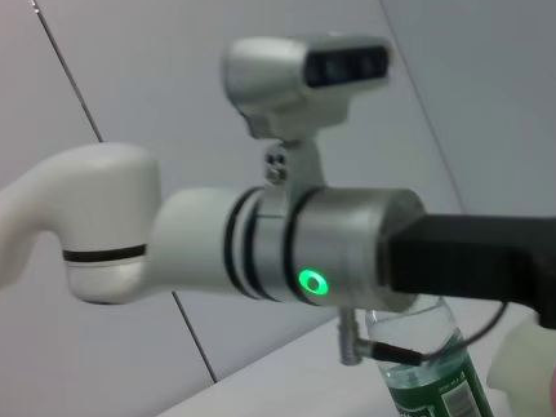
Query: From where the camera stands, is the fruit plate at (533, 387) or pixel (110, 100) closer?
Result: the fruit plate at (533, 387)
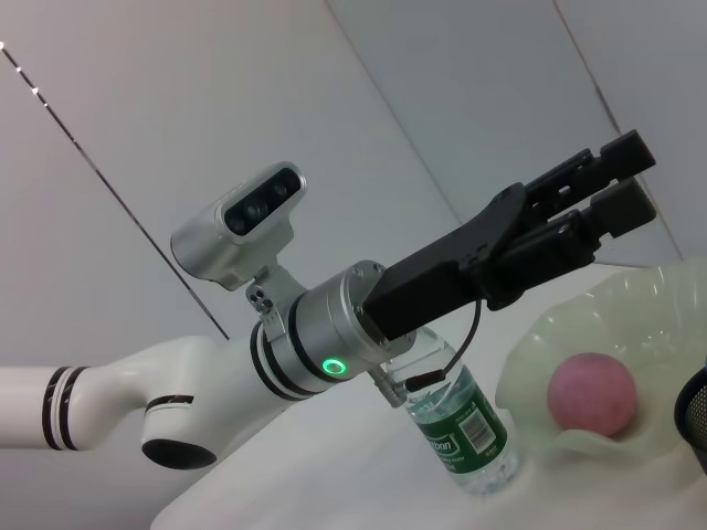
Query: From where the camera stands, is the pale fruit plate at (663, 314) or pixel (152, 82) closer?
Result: the pale fruit plate at (663, 314)
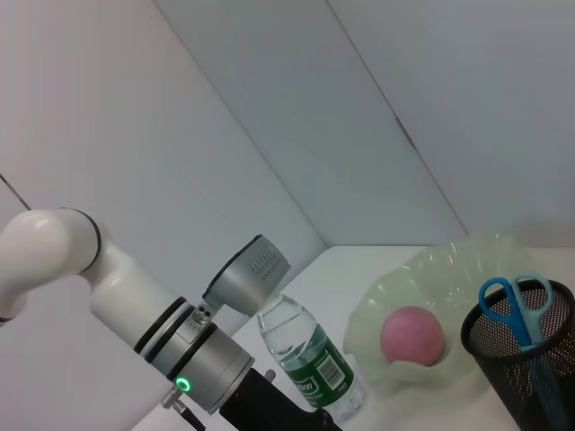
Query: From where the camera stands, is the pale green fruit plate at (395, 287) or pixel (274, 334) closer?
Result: pixel (274, 334)
